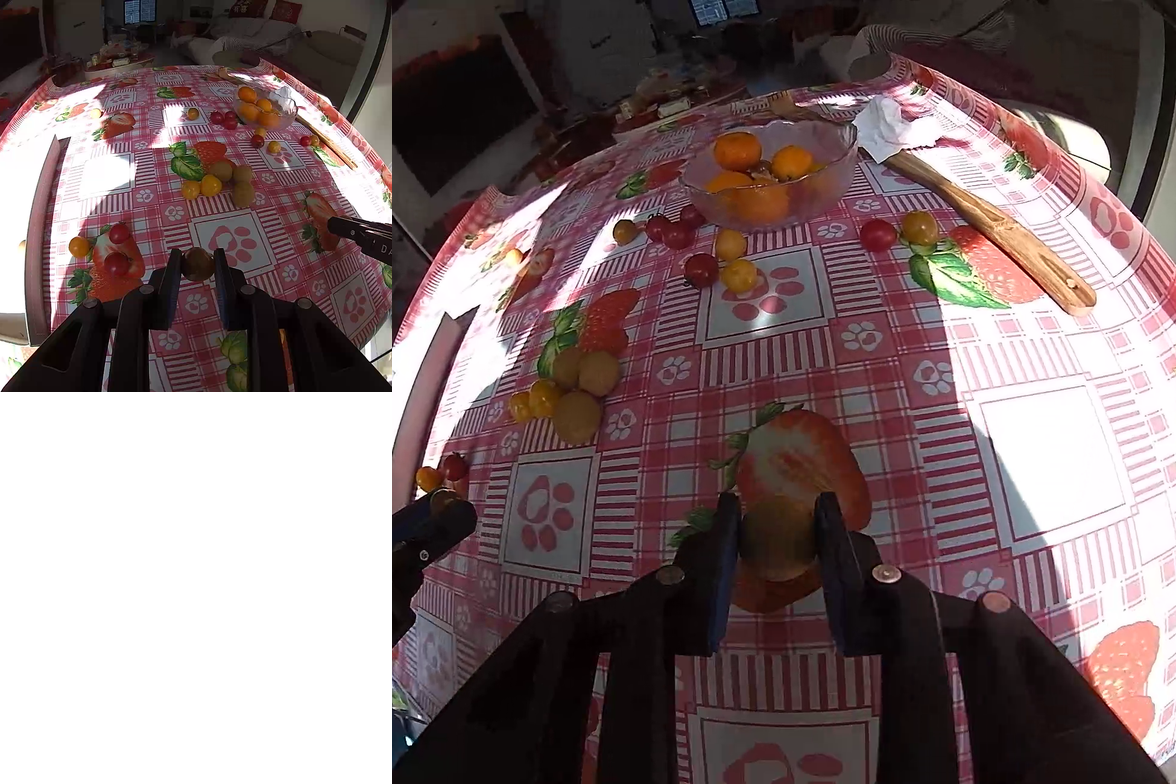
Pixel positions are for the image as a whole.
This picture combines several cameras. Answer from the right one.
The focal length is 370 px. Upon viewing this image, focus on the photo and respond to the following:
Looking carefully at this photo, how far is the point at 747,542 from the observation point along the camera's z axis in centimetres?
10.7

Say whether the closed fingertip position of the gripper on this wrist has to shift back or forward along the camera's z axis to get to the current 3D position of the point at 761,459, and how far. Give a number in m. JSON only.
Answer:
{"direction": "forward", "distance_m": 0.026}

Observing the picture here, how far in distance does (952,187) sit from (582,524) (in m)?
0.312

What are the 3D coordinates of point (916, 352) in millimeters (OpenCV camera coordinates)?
(61, -19, 165)

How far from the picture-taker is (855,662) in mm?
104

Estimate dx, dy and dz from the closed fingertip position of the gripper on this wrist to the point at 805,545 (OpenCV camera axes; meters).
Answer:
(0.009, 0.003, -0.021)

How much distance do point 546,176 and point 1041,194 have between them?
11.108ft

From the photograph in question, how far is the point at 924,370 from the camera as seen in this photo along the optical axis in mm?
159

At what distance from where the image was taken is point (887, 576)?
0.242ft

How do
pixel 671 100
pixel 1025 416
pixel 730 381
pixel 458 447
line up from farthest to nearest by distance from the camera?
1. pixel 671 100
2. pixel 458 447
3. pixel 730 381
4. pixel 1025 416

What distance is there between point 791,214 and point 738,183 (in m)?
0.052

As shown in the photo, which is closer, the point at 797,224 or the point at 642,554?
the point at 642,554

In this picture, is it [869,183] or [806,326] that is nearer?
[806,326]

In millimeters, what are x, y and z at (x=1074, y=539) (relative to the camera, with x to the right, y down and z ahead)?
(118, 57, 106)

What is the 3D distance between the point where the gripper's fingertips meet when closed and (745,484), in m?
0.026

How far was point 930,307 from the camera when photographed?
0.176 meters

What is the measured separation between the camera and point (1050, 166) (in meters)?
0.184

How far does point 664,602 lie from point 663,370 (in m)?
0.142

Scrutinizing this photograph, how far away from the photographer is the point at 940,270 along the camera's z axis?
7.42 inches

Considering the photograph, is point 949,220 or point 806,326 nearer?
point 806,326

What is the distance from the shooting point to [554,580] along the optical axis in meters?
0.139

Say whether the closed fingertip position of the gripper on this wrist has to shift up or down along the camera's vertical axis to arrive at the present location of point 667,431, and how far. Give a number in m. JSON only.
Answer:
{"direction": "up", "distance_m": 0.025}

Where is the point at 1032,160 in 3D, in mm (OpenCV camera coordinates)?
(196, -185, 202)

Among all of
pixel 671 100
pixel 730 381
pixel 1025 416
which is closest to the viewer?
pixel 1025 416

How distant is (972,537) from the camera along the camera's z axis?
11.9 centimetres

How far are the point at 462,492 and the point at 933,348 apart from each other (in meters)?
0.308

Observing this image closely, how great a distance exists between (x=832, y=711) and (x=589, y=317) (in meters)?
0.266
